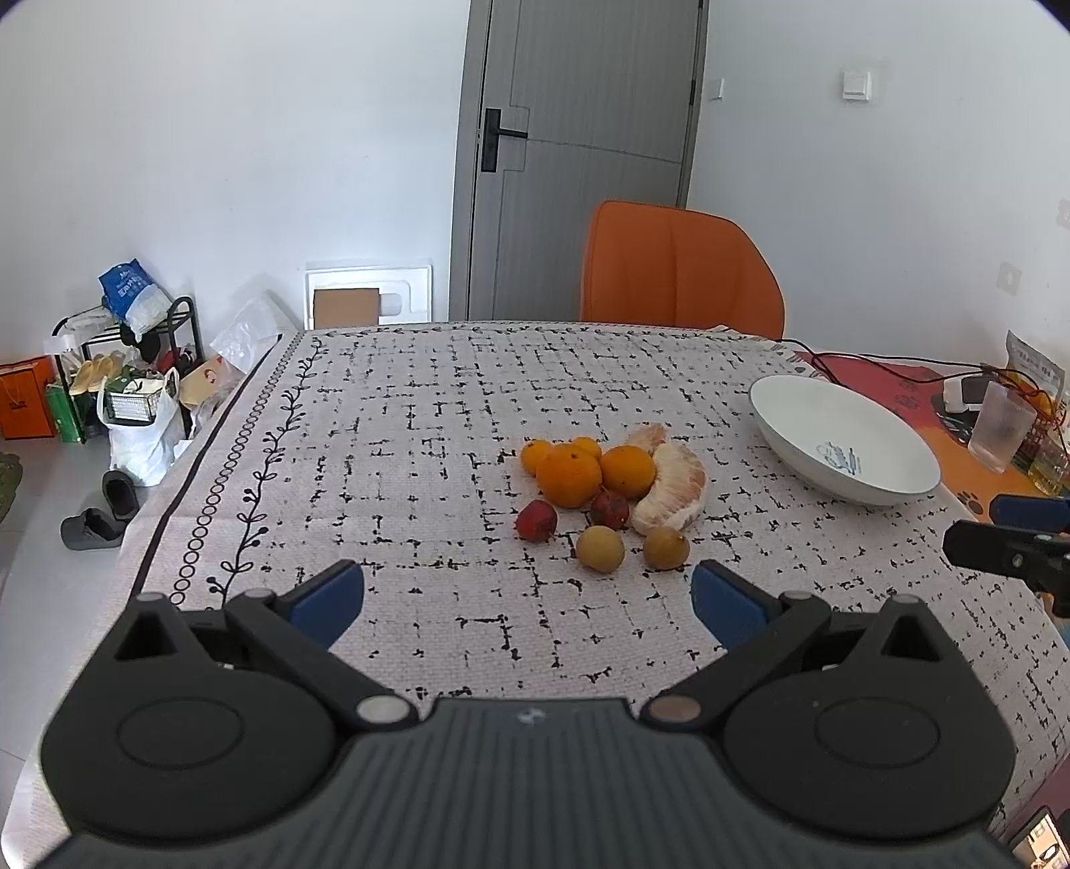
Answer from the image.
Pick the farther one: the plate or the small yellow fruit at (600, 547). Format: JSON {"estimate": "plate"}
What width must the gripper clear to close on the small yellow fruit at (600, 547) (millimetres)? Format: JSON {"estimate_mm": 28}
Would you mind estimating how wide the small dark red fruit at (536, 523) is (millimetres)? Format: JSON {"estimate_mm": 23}
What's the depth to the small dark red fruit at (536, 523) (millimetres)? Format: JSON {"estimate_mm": 287}
